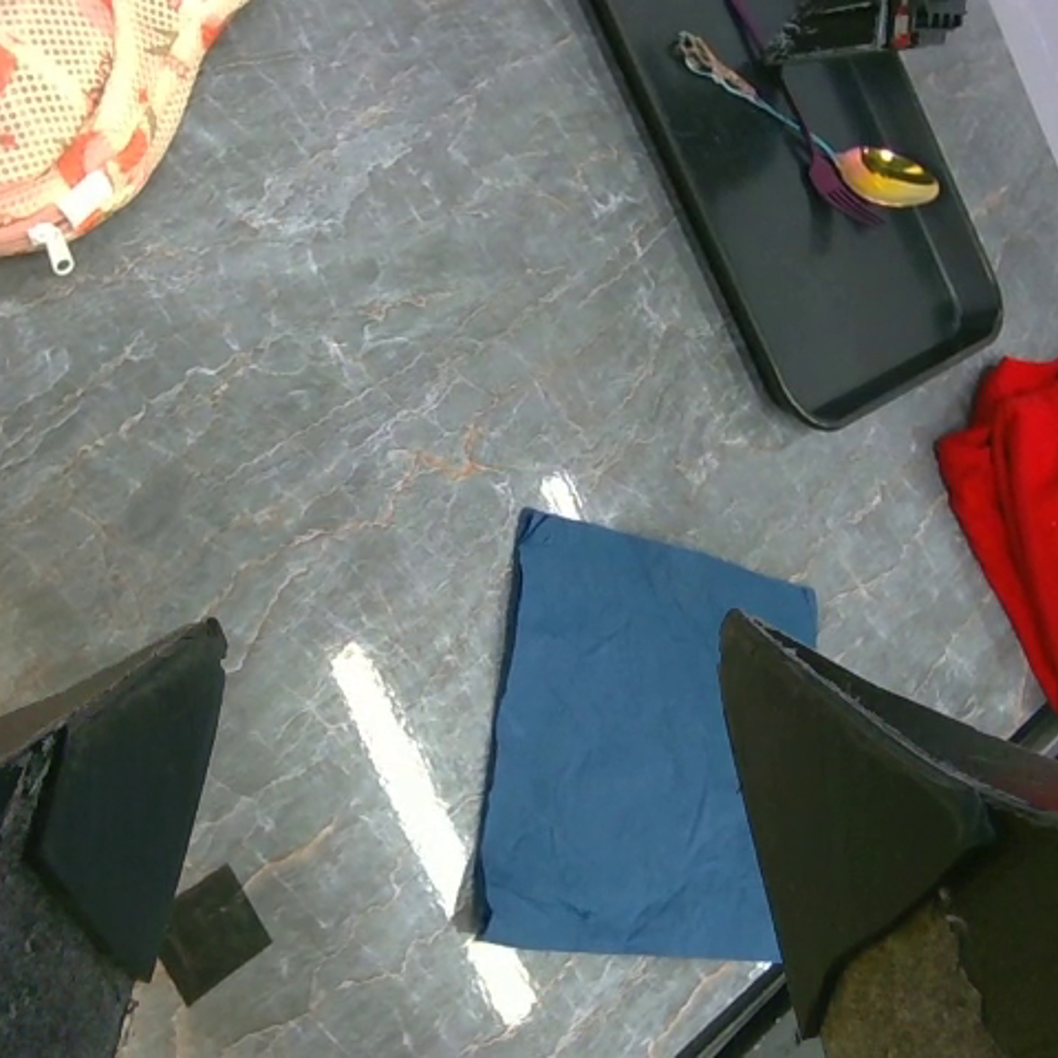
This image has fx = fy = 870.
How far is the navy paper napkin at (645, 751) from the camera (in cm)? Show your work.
Real size: about 19.8 cm
Edge pixels: (624, 954), (668, 548)
Size in the image = sqrt((668 - 624)^2 + (954 - 548)^2) = 408 px
Distance from the camera = focal length * real size / size in the image = 870 * 19.8 / 408 = 42.2 cm
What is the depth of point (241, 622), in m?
0.353
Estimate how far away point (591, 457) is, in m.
0.445
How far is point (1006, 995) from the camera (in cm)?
7.0
